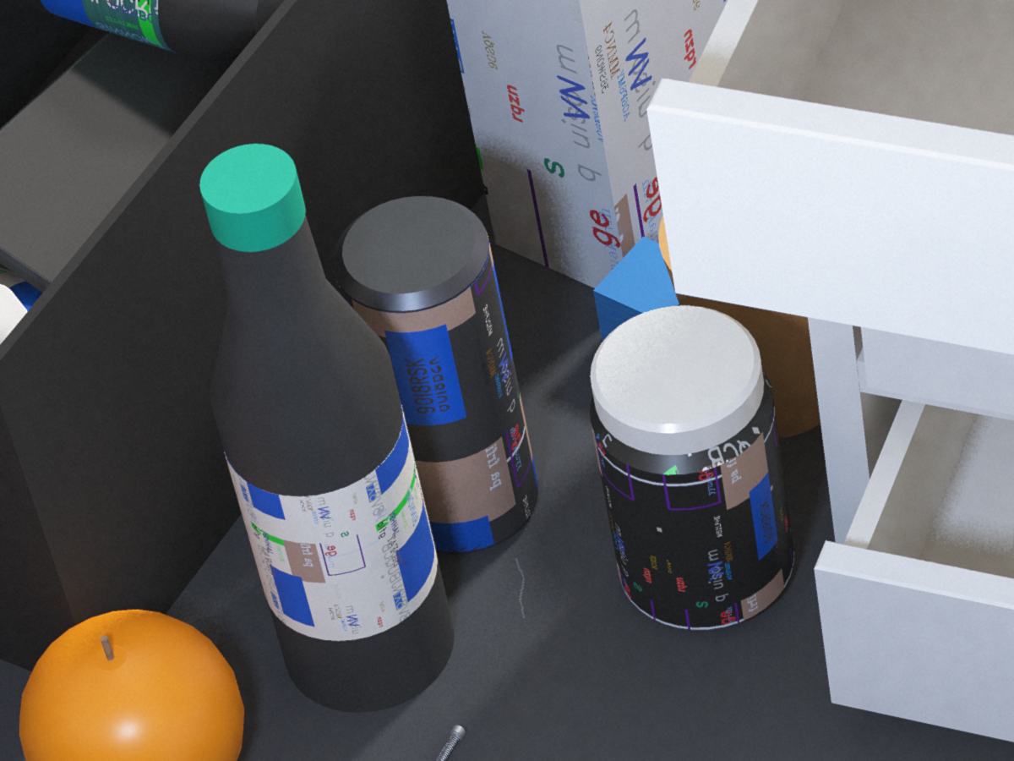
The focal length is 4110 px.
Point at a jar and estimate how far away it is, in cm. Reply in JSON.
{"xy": [691, 468], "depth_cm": 135.1}
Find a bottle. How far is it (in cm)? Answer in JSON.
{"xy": [319, 453], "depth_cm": 131.6}
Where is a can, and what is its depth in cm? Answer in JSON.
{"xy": [445, 363], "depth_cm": 138.0}
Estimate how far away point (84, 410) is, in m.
1.367
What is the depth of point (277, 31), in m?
1.404
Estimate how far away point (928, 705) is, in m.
1.350
